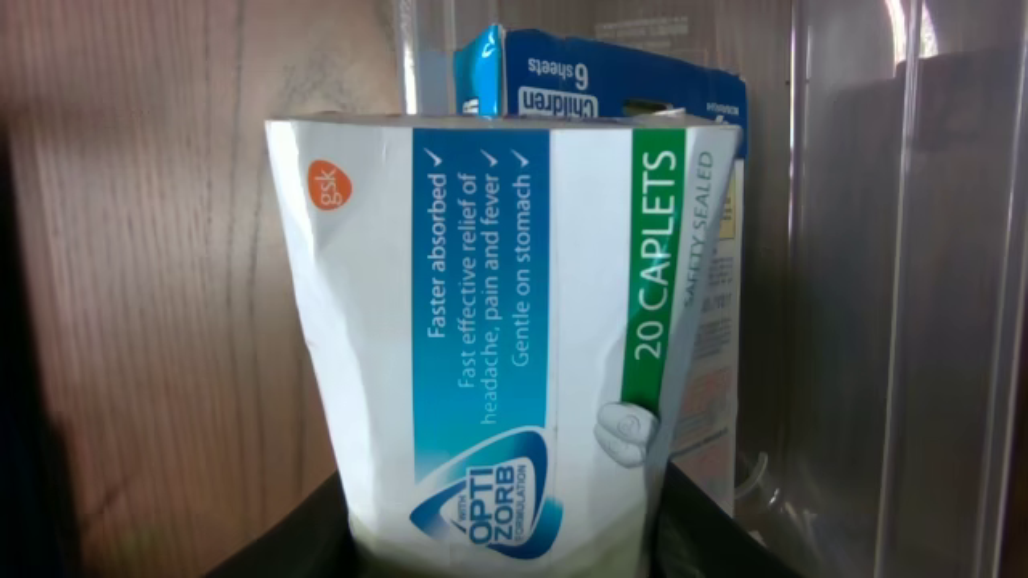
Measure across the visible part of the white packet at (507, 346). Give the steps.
Actual size ~ 4.7 cm
Edges: (309, 345), (692, 347)
Apparent size = sqrt((692 - 309)**2 + (347 - 345)**2) = 383 px
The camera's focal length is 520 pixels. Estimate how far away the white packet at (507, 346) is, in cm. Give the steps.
Depth = focal length * actual size / apparent size = 520 * 4.7 / 383 = 6.4 cm
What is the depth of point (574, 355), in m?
0.06
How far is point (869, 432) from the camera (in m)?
0.21
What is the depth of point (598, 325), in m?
0.06
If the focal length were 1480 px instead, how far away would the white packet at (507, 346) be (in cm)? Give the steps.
Depth = focal length * actual size / apparent size = 1480 * 4.7 / 383 = 18.2 cm
